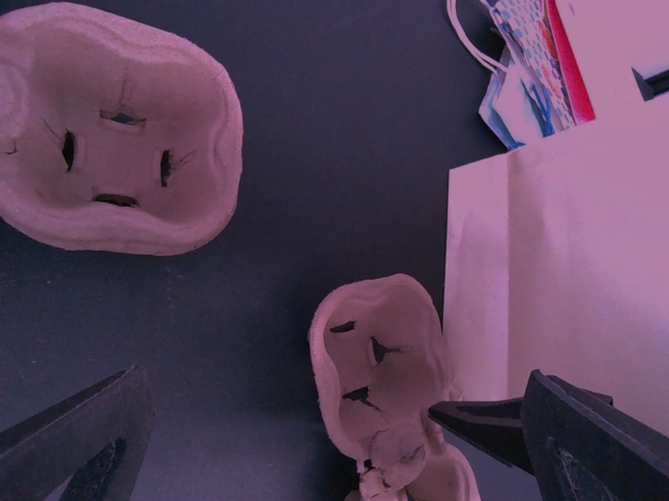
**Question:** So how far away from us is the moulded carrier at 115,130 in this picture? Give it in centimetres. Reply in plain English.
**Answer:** The distance from the camera to the moulded carrier at 115,130 is 21.4 cm.

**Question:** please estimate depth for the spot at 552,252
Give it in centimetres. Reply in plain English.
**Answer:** The camera depth at the spot at 552,252 is 28.9 cm.

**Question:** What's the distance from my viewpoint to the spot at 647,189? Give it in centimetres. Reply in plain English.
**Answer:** The distance between the lens and the spot at 647,189 is 24.9 cm.

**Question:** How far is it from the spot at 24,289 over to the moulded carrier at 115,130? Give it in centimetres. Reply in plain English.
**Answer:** The distance of the spot at 24,289 from the moulded carrier at 115,130 is about 9.1 cm.

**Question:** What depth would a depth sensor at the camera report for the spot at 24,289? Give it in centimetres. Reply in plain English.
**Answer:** The spot at 24,289 sits 19.5 cm from the camera.

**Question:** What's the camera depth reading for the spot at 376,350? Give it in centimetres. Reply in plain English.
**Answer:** Seen from the camera, the spot at 376,350 lies at a depth of 30.2 cm.

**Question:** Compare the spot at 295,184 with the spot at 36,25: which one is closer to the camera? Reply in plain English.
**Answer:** Out of the spot at 295,184 and the spot at 36,25, closest to the camera is the spot at 36,25.

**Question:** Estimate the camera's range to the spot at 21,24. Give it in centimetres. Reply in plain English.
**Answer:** The estimated depth of the spot at 21,24 from the camera is 16.5 cm.

